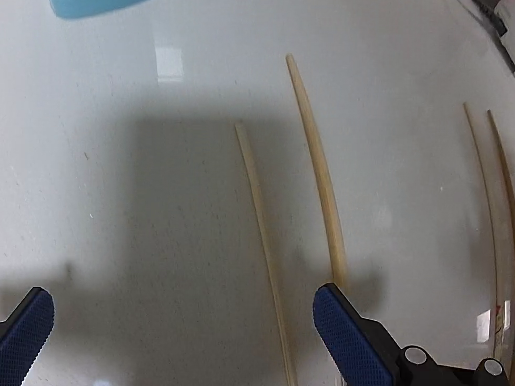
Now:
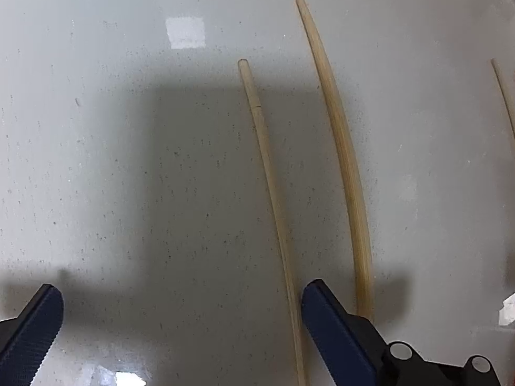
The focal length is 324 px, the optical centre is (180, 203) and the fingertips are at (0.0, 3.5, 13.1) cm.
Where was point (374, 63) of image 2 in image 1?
[352, 104]
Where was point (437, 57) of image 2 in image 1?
[410, 93]
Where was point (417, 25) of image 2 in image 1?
[392, 65]
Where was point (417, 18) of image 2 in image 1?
[393, 58]
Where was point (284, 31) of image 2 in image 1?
[271, 79]
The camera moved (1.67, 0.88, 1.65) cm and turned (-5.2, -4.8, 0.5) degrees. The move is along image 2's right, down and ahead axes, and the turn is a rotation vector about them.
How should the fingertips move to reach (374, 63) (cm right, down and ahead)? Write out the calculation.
Same point in image 1: (352, 104)
Lens distortion: too large to triangulate
Estimated depth: about 13.9 cm
Right of the camera: about 10.4 cm
Down from the camera: about -7.5 cm
Offset = (right, down, depth) - fingertips = (10.4, -7.5, 13.9) - (0.0, 3.5, 13.1) = (10.4, -11.0, 0.8) cm
Between the fingers? no
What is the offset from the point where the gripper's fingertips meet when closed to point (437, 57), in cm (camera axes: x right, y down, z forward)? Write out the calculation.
Same point in image 1: (410, 93)
Lens distortion: too large to triangulate
Estimated depth: about 14.1 cm
Right of the camera: about 16.4 cm
Down from the camera: about -9.3 cm
Offset = (right, down, depth) - fingertips = (16.4, -9.3, 14.1) - (0.0, 3.5, 13.1) = (16.4, -12.8, 1.0) cm
Between the fingers? no
